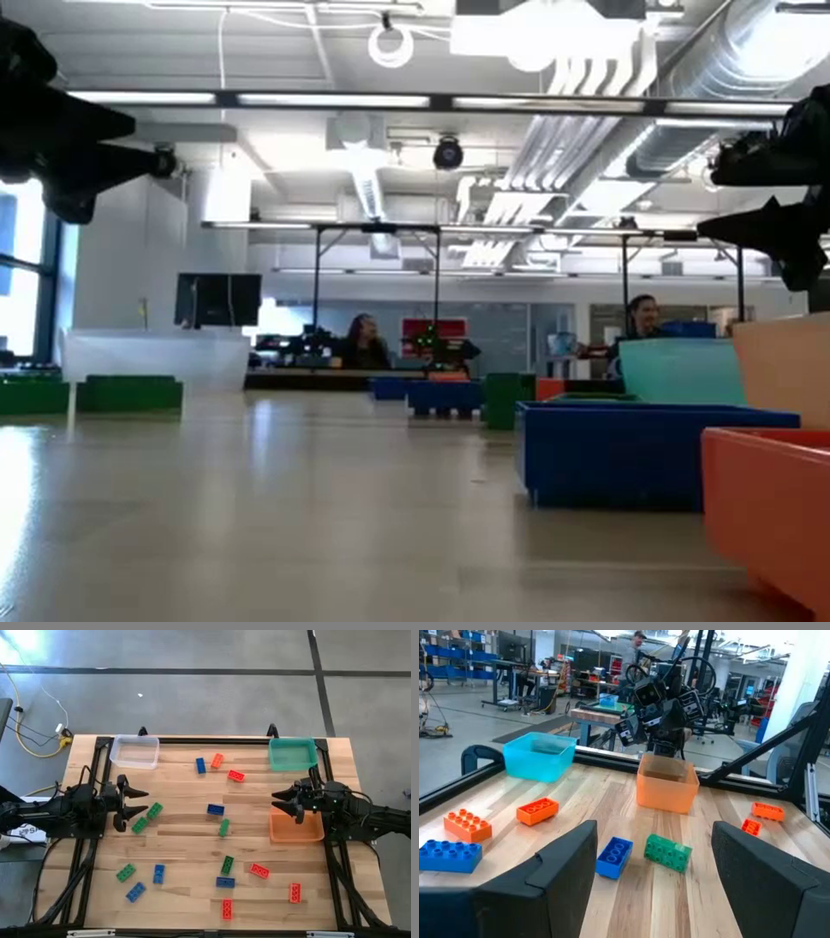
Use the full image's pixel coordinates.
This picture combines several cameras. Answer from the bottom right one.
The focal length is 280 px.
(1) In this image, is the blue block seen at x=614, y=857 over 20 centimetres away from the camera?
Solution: yes
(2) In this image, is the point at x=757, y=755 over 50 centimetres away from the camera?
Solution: yes
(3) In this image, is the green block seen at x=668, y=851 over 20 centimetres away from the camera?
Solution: yes
